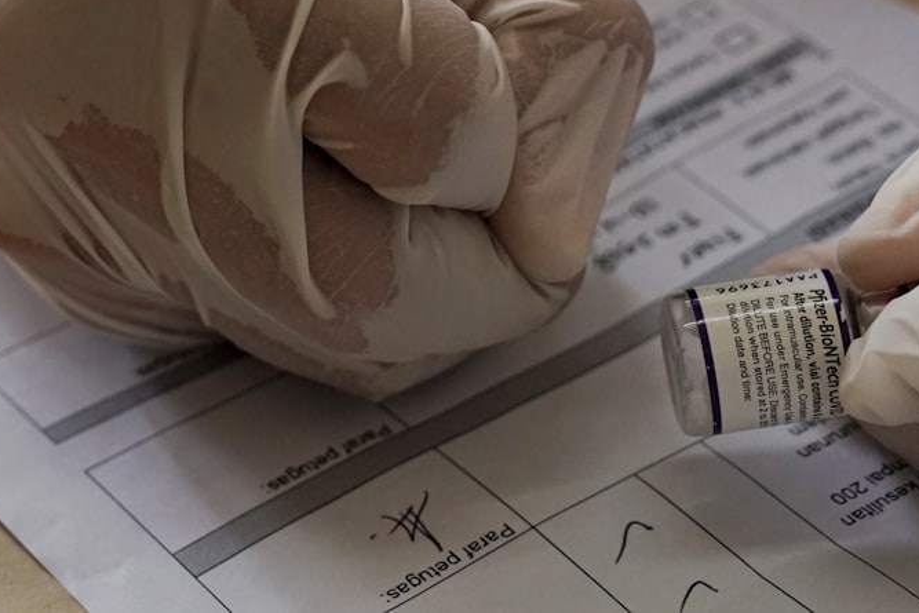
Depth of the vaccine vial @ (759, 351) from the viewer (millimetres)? About 282 millimetres.
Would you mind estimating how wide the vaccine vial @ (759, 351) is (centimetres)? About 1.7 centimetres.
